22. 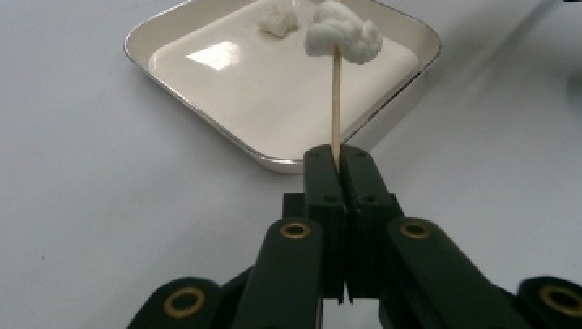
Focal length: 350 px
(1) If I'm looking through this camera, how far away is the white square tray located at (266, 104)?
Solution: 19.7 centimetres
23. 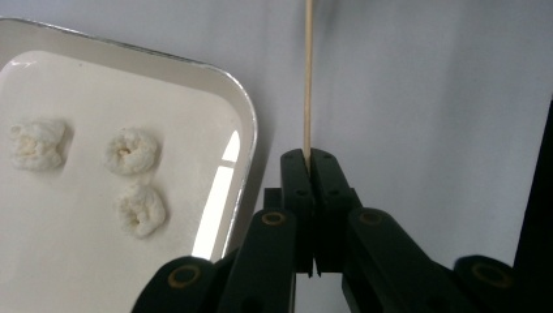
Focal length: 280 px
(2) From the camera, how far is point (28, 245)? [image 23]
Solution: 13.9 centimetres
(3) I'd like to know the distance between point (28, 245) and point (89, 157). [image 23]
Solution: 5.4 centimetres
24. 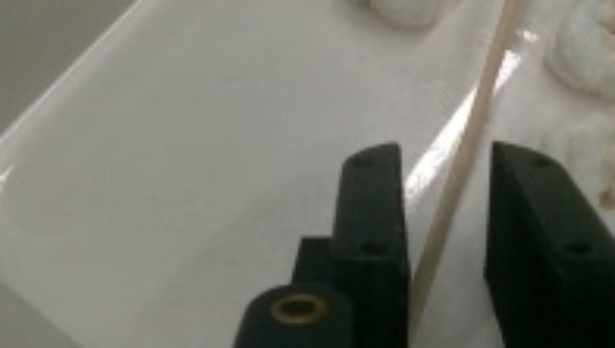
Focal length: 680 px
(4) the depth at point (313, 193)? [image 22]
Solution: 8.2 centimetres
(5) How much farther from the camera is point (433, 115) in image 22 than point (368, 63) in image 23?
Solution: 6.1 centimetres
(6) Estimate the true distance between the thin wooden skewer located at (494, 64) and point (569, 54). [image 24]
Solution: 1.5 centimetres
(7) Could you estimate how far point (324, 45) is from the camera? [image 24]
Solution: 13.3 centimetres
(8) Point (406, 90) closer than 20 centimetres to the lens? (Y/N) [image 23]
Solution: Y
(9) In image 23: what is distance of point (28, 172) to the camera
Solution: 14.1 centimetres
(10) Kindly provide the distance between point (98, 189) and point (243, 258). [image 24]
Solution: 3.0 centimetres
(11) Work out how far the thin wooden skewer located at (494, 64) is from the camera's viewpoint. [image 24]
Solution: 12.8 centimetres
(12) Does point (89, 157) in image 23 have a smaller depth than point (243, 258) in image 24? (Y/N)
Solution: N
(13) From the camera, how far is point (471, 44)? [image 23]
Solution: 13.3 centimetres
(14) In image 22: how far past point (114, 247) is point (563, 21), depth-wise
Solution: 11.5 centimetres
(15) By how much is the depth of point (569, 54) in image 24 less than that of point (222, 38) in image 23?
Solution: 2.5 centimetres
